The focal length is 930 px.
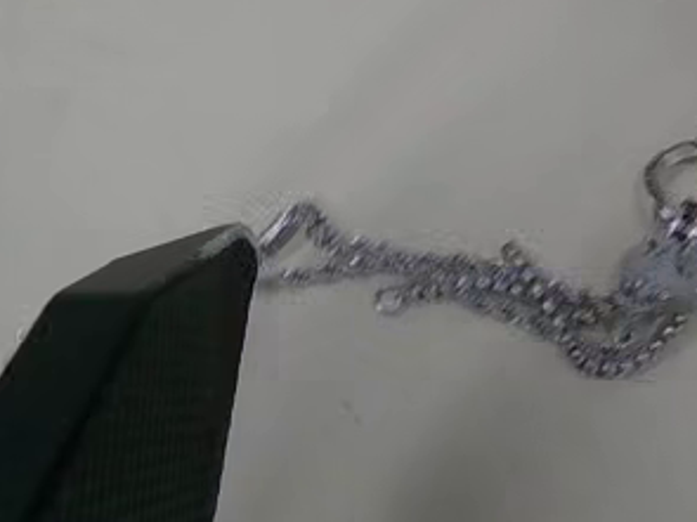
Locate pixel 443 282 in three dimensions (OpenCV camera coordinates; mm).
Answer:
(15, 3, 143)

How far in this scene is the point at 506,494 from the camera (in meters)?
0.131

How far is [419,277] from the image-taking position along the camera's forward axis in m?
0.144

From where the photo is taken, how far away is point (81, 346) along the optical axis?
0.073 meters

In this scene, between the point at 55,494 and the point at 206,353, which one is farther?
the point at 206,353

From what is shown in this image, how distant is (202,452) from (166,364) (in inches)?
0.53

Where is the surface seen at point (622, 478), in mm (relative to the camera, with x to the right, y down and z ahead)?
(39, 31, 129)

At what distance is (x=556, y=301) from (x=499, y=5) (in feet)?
0.184

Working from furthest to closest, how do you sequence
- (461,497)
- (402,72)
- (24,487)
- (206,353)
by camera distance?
(402,72)
(461,497)
(206,353)
(24,487)

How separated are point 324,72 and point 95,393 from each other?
10.1 centimetres

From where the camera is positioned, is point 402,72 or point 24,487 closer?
point 24,487

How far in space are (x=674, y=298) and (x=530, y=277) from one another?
0.87 inches

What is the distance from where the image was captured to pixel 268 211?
152 millimetres

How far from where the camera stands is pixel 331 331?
5.66 inches

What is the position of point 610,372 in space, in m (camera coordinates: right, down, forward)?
(0.039, 0.017, 0.134)

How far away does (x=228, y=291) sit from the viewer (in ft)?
0.312

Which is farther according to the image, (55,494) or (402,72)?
(402,72)

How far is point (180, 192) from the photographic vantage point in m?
0.155

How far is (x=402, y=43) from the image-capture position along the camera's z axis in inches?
6.29

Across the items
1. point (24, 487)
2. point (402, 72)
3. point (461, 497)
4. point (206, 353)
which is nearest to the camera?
point (24, 487)

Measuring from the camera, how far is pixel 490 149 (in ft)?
0.493
